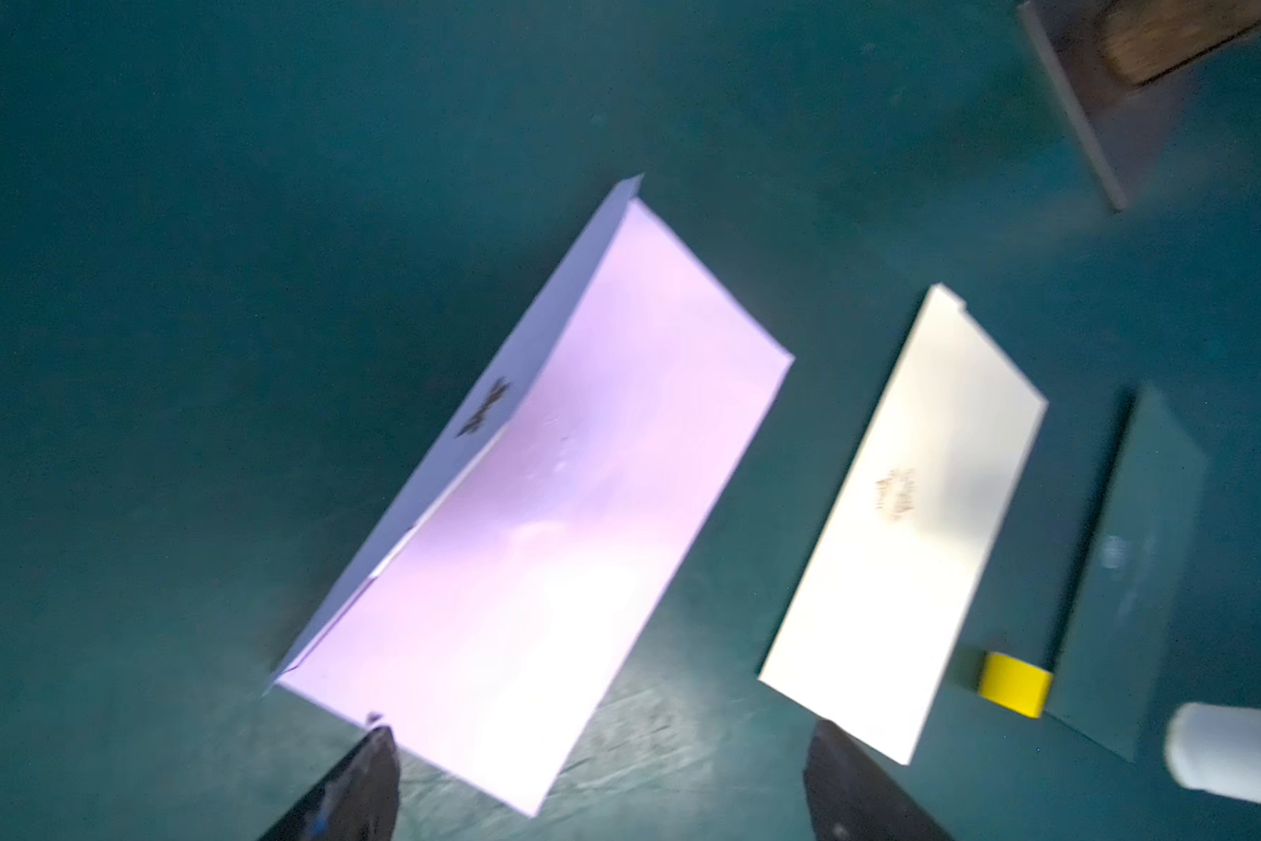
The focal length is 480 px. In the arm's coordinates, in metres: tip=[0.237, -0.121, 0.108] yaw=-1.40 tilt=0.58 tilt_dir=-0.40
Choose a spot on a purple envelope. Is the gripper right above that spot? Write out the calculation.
Purple envelope: at (471, 631)
Spot straight below the gripper: (521, 592)
Error right in the image: about -0.018 m
Error up in the image: about -0.012 m
Image right, in the arm's axes = (cos(yaw), sin(yaw)) = (cos(-1.40), sin(-1.40)) = (0.170, -0.985)
Image up, in the arm's axes = (-sin(yaw), cos(yaw)) = (0.985, 0.170)
Move = error right * image right + error up * image up = -0.018 * (0.170, -0.985) + (-0.012) * (0.985, 0.170) = (-0.015, 0.016) m
Target = tip + move = (0.237, -0.121) + (-0.015, 0.016) = (0.222, -0.105) m
Distance to move = sqrt((-0.015)^2 + 0.016^2) = 0.022 m
Lined up (within 0.02 m)? 0.022 >= 0.02, so no
